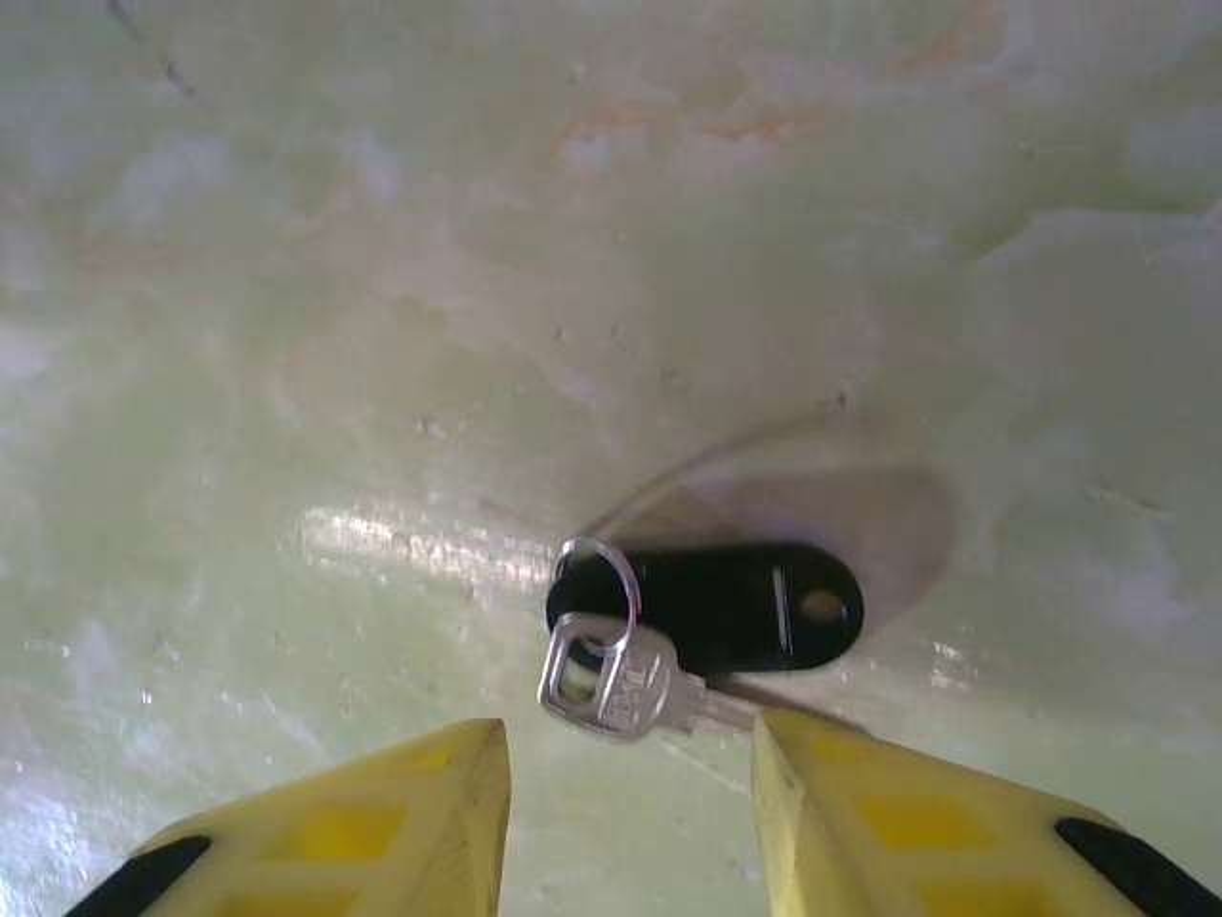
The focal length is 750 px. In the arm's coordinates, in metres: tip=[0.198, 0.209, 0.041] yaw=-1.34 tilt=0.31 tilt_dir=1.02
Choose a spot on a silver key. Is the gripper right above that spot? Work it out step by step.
Silver key: pixel (611, 679)
Where the gripper would land: (663, 657)
Error right in the picture ≈ -0.009 m
Error up in the picture ≈ -0.005 m
Picture right, in the arm's axes = (cos(yaw), sin(yaw)) = (cos(-1.34), sin(-1.34)) = (0.229, -0.973)
Picture up, in the arm's axes = (-sin(yaw), cos(yaw)) = (0.973, 0.229)
Move = error right × picture right + error up × picture up = -0.009 × (0.229, -0.973) + (-0.005) × (0.973, 0.229) = (-0.007, 0.008) m
Goal = tip + move = (0.198, 0.209) + (-0.007, 0.008) = (0.191, 0.217) m
Length of the move = √((-0.007)² + 0.008²) = 0.011 m
Lined up (within 0.02 m)? 0.011 < 0.02, so yes
